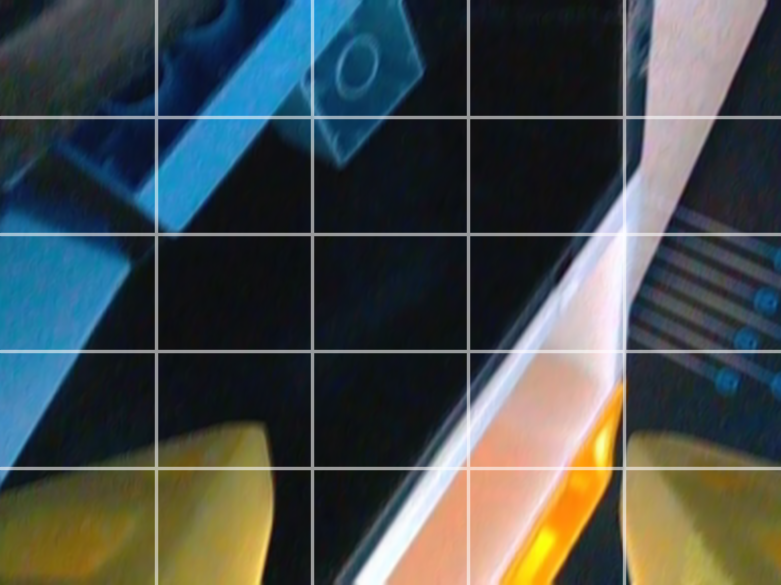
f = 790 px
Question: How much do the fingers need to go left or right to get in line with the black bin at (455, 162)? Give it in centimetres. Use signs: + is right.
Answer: +0.2

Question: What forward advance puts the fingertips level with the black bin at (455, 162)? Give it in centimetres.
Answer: 8.9

